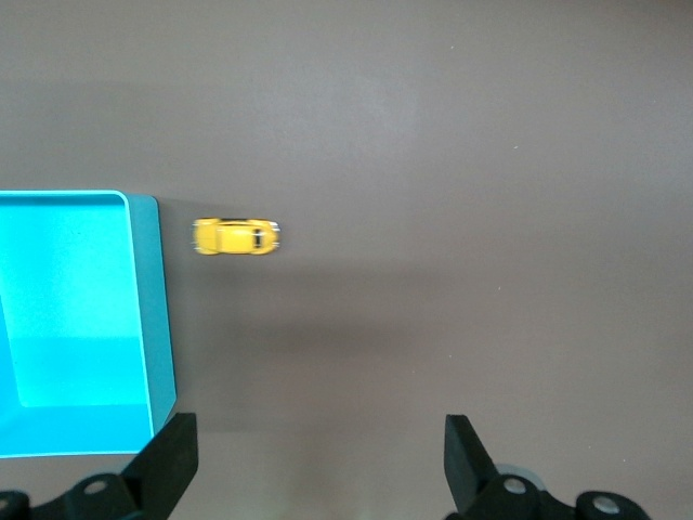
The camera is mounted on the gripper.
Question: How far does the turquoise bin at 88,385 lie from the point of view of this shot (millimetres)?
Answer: Somewhere near 605 mm.

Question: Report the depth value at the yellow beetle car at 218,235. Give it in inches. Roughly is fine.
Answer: Close to 21 in.

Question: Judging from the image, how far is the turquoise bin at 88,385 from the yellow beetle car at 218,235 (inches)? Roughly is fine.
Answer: Looks like 12 in.

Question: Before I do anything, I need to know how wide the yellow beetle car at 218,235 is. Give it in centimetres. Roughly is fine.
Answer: roughly 4 cm

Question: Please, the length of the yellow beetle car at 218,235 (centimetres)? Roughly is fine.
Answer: About 11 cm, I think.

